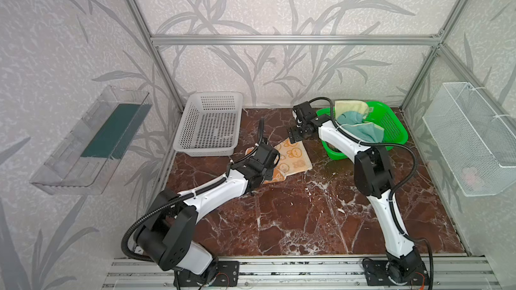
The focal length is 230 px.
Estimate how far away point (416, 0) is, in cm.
87.6
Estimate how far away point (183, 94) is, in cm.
120.2
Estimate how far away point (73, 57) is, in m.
0.637
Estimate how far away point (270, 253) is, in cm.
79.6
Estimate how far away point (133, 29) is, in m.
0.888
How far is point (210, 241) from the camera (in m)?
0.827
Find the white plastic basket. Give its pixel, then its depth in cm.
(210, 126), 115.6 cm
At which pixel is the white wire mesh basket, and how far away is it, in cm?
(473, 158), 80.3 cm
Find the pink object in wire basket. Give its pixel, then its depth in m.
(470, 176), 0.769 m
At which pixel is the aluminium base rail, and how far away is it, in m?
(467, 282), 0.736 m
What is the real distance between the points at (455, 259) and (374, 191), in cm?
48.6
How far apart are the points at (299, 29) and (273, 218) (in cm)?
75.8
